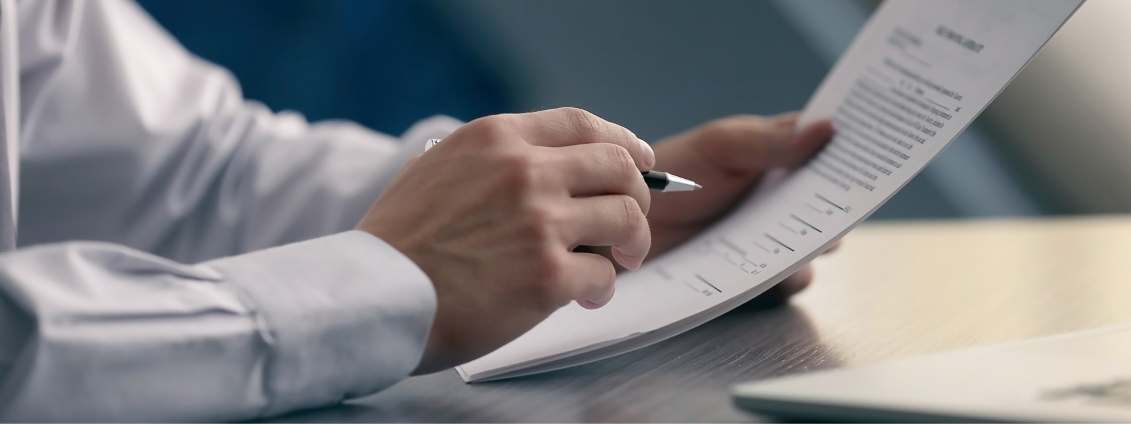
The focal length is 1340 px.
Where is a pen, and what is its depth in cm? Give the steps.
Position in the image: (648, 177)
Edges: (424, 142), (700, 188)
Apparent span = √((700 - 424)² + (188 - 142)²) = 280 px
True span ≈ 14.0 cm
Depth = focal length × true span / apparent span = 1340 × 14.0 / 280 = 67.0 cm
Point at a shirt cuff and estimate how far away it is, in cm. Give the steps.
Position in the image: (335, 317)
Edges: (206, 265), (430, 326)
Apparent span = √((430 - 206)² + (326 - 265)²) = 232 px
True span ≈ 9.7 cm
Depth = focal length × true span / apparent span = 1340 × 9.7 / 232 = 56.0 cm
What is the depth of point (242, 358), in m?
0.54
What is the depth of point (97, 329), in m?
0.53
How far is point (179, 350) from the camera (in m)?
0.53
